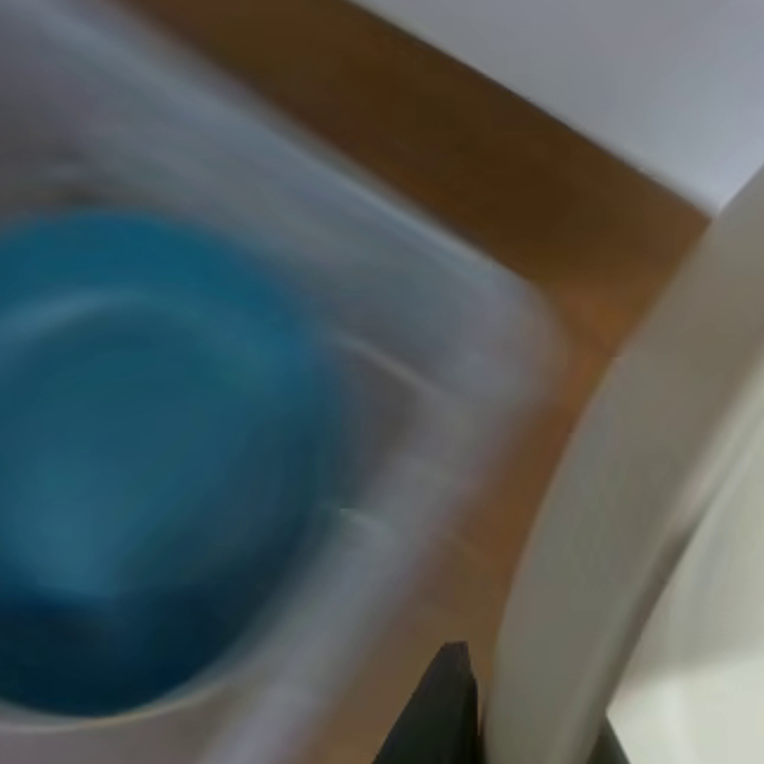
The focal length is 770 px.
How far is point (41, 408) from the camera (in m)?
0.35
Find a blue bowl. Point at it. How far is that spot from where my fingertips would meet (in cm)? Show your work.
Where the fingertips would meet: at (483, 683), depth ≈ 9.5 cm
Blue bowl: at (95, 443), depth ≈ 35.4 cm
Ahead = object depth - fingertip depth = 35.4 - 9.5 = 25.9 cm
Right of the fingertips ≈ -18.0 cm
Down from the fingertips ≈ -1.5 cm
Total distance = sqrt(ahead^2 + right^2 + down^2) = sqrt(25.9^2 + (-18.0)^2 + (-1.5)^2) = 31.6 cm
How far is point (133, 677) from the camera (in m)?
0.32
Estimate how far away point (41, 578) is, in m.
0.34
